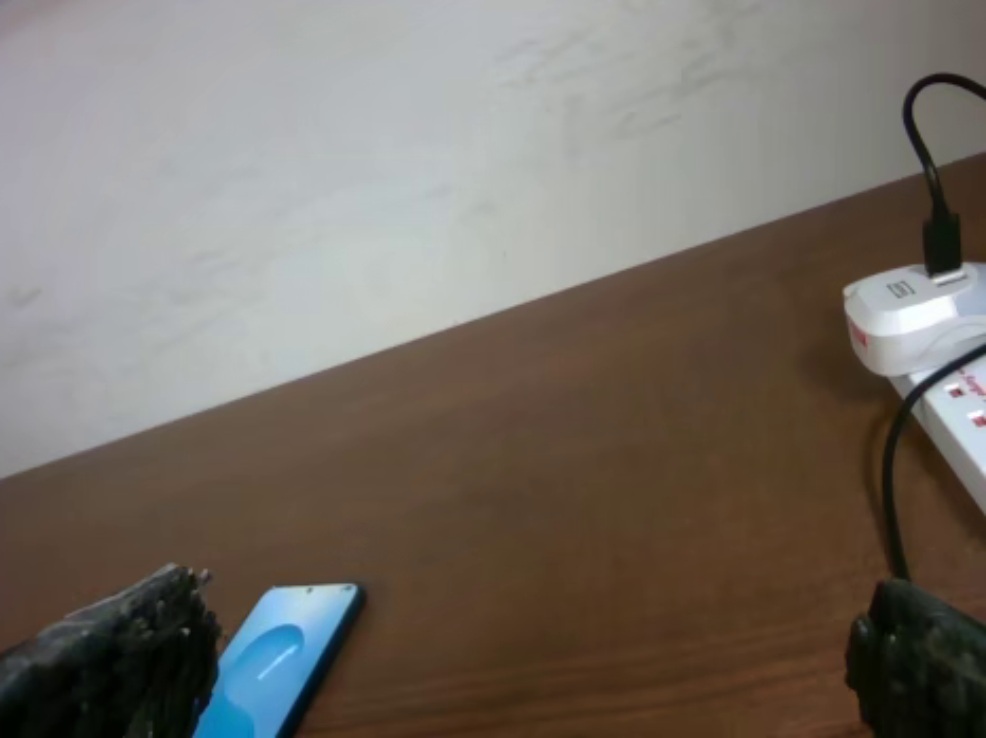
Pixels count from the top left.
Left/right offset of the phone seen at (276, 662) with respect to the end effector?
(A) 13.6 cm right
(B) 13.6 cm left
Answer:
B
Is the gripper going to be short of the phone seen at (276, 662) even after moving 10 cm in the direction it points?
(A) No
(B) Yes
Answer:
B
